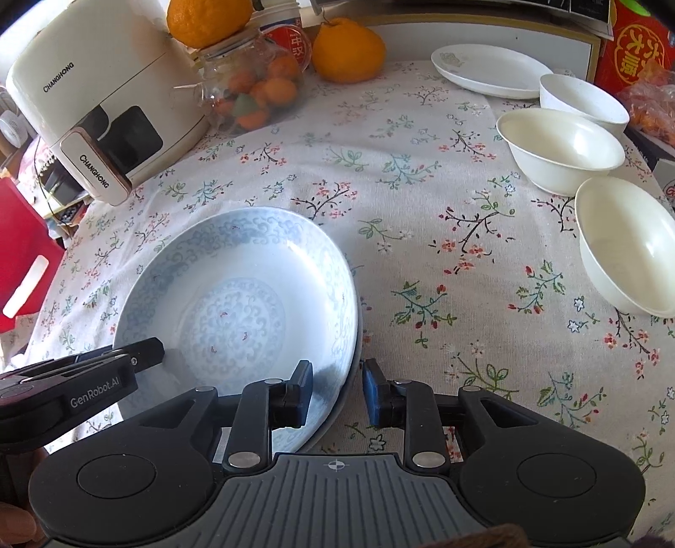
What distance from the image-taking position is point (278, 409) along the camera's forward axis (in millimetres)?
91

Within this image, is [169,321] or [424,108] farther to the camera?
[424,108]

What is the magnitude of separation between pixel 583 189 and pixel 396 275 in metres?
0.15

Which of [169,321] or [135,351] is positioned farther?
[169,321]

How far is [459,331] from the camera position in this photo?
178 millimetres

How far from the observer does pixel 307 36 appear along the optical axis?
0.37 m

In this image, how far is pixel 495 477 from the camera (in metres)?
0.05

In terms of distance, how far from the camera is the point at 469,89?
0.30m

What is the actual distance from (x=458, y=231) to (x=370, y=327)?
0.315 ft

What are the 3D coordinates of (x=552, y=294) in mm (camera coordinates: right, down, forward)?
(142, 1, 173)

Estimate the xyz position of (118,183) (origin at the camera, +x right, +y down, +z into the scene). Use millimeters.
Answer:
(-254, -128, 285)

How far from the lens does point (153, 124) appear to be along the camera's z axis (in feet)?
0.99

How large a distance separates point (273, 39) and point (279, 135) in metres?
0.18

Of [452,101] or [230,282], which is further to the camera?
[452,101]

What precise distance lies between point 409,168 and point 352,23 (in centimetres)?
24.7

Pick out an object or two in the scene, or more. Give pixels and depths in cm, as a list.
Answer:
- white plate (493, 71): 33.0 cm

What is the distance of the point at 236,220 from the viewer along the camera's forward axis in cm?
18.8

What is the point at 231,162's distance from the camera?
0.32 m
